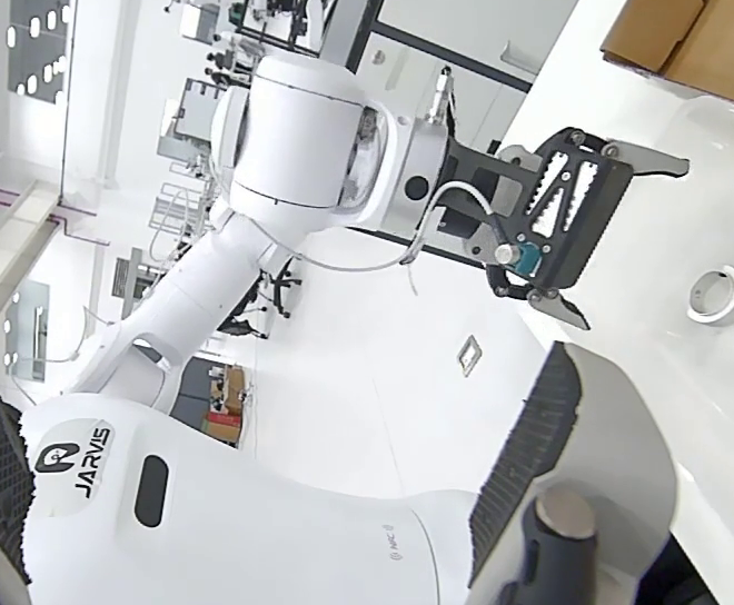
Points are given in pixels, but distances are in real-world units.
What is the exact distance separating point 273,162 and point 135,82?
557.7 cm

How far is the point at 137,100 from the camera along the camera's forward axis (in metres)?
5.136

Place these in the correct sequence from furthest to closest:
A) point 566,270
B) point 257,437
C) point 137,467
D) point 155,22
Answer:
point 155,22
point 257,437
point 137,467
point 566,270

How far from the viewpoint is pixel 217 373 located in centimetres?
406.1

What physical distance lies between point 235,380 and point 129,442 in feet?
12.416

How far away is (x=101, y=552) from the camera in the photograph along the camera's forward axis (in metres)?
0.347

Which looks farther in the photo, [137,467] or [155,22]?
[155,22]

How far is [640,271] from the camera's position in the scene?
1.859ft

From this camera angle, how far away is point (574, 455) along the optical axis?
0.082 meters

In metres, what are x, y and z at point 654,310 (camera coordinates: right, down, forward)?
(0.262, 0.009, 0.535)

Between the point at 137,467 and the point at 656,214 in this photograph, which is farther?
the point at 656,214

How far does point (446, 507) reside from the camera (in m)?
0.552

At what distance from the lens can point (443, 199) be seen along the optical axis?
35.5cm

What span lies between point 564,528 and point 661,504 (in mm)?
16

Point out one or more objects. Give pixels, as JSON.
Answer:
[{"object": "ring", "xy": [714, 293]}]

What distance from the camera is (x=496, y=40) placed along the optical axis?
3.417ft

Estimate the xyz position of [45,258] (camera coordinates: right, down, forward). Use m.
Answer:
(-3.500, -0.490, 5.364)

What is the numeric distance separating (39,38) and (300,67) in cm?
615.2
